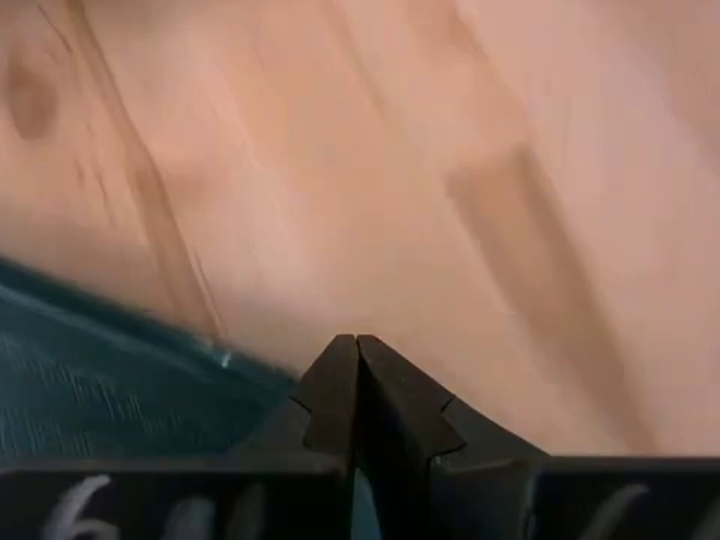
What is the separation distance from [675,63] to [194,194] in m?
0.18

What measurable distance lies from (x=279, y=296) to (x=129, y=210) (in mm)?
61

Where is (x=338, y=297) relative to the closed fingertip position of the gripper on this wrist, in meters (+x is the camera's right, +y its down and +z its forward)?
(-0.007, -0.011, 0.050)

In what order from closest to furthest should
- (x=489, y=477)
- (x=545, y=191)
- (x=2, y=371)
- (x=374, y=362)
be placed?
(x=489, y=477) → (x=374, y=362) → (x=2, y=371) → (x=545, y=191)

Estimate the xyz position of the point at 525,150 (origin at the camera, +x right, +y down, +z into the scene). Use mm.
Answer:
(58, -42, 179)

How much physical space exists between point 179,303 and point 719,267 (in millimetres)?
179

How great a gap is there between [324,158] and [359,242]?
3.3 centimetres

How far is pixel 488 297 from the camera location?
0.536 feet

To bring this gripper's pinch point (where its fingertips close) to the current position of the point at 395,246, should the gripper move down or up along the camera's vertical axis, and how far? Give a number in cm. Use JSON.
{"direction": "up", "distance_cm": 2.8}

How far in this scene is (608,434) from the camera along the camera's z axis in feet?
0.51

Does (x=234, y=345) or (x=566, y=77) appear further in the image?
(x=566, y=77)

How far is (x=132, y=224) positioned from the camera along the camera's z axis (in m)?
0.16

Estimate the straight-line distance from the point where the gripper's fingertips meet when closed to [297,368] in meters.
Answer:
0.05

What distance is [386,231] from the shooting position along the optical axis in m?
0.17

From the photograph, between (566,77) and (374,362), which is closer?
(374,362)

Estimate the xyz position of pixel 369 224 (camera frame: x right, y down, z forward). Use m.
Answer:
(0.003, -0.016, 0.168)

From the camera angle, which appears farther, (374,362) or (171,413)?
(171,413)

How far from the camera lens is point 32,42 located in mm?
174

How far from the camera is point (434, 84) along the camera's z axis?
184 millimetres

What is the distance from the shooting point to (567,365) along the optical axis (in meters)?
0.16

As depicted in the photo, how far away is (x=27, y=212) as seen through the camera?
0.16m

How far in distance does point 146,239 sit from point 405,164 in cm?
9.4

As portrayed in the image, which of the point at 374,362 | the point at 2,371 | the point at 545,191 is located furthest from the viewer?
the point at 545,191

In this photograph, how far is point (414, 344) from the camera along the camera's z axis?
15.8 centimetres

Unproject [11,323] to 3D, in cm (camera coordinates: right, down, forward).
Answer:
(-11.5, 1.8, 14.9)

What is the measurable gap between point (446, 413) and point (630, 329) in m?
0.12

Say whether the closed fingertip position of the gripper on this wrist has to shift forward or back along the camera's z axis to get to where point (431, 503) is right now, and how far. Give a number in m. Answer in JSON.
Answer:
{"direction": "back", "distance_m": 0.050}
